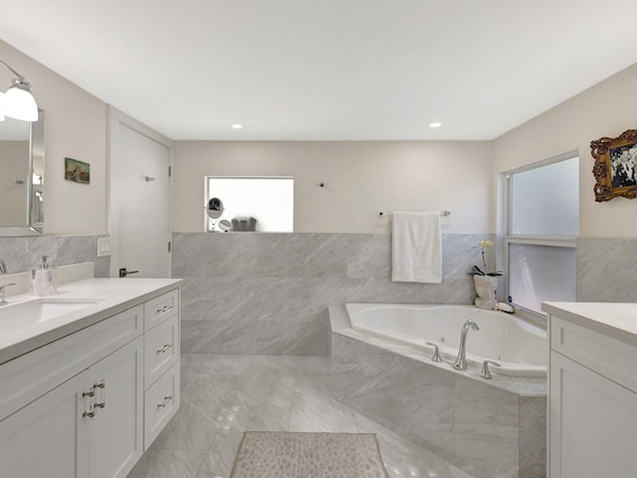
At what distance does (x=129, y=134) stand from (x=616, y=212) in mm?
3417

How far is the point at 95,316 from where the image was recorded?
1.12 meters

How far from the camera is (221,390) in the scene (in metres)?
2.33

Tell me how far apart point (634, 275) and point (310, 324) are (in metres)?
2.31

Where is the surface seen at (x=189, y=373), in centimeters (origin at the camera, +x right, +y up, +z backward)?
(-113, -117, -258)

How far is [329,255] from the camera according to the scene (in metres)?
3.06

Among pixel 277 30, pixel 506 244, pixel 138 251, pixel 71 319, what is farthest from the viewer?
pixel 506 244

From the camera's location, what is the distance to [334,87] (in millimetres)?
1946

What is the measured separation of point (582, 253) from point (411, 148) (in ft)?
5.50

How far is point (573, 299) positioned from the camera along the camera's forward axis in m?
2.27

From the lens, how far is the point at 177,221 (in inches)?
121

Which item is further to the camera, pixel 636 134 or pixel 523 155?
pixel 523 155

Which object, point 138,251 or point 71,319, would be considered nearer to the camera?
point 71,319

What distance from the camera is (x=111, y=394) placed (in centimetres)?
123

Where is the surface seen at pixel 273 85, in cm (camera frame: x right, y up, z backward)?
(-29, 98, -191)

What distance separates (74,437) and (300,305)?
211 cm

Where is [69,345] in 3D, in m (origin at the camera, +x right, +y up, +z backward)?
(-0.87, -0.37, -1.01)

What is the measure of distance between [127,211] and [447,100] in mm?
2570

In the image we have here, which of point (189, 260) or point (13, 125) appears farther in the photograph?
point (189, 260)

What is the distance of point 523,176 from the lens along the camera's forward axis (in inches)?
113

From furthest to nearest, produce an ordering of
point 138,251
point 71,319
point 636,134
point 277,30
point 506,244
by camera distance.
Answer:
point 506,244 → point 138,251 → point 636,134 → point 277,30 → point 71,319

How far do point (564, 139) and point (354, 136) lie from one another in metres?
1.60

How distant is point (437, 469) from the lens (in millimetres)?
1634
